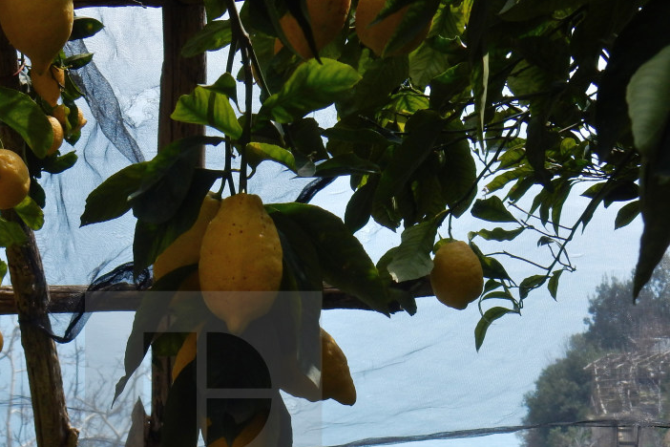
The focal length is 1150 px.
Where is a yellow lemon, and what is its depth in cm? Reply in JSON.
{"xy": [240, 262], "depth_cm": 83.6}
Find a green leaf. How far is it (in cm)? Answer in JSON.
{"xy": [337, 252], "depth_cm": 88.7}
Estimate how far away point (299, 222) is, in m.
0.909
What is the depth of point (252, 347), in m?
0.872
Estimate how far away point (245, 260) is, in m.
0.835
